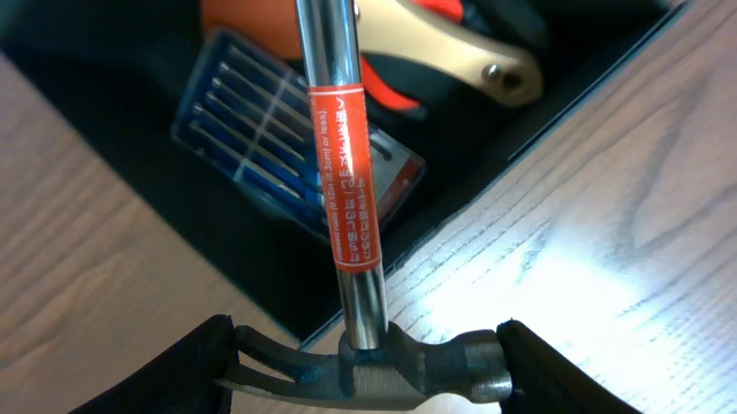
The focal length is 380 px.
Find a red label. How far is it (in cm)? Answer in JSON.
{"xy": [336, 101], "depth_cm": 6.8}
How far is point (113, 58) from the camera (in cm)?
19.7
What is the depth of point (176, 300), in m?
0.243
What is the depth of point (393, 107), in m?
0.203
